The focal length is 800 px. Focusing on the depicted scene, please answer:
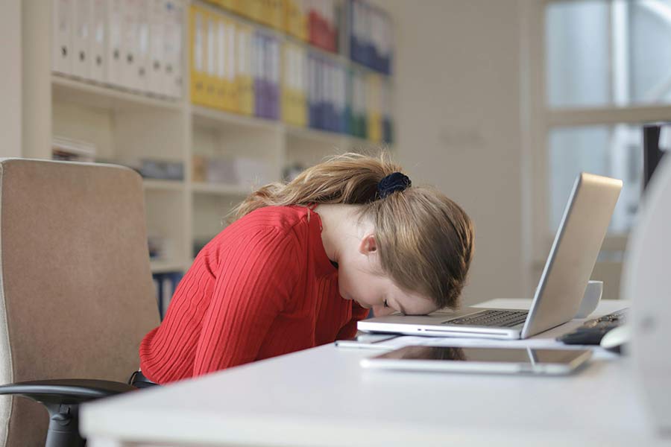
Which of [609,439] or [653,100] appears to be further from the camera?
[653,100]

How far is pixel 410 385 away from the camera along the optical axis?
28.4 inches

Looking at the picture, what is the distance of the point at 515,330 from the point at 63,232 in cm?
82

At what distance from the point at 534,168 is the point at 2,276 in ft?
12.8

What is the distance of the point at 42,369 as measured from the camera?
4.42 feet

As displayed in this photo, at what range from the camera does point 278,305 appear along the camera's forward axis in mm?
1161

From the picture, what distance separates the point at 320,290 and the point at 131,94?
5.11ft

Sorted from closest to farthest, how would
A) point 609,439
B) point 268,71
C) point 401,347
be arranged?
point 609,439
point 401,347
point 268,71

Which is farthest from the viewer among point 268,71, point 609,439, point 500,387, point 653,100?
point 653,100

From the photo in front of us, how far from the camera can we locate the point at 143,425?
599 mm

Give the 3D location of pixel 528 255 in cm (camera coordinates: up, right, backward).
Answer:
(-19, 115, -478)

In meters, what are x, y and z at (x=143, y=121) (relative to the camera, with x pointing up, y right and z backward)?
(0.38, -0.72, -3.02)

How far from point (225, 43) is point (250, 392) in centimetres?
269

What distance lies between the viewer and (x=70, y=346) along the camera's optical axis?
1.41 meters

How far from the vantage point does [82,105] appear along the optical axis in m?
2.88

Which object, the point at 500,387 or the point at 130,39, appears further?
the point at 130,39

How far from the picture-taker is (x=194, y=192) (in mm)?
3525

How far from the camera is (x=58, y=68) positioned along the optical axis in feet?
7.86

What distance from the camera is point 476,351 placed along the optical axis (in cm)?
91

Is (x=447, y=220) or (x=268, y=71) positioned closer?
(x=447, y=220)

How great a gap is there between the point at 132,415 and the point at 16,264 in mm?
824

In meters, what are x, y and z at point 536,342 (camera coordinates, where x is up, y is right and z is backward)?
(-0.15, 0.26, -1.04)

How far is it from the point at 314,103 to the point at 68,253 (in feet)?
8.56
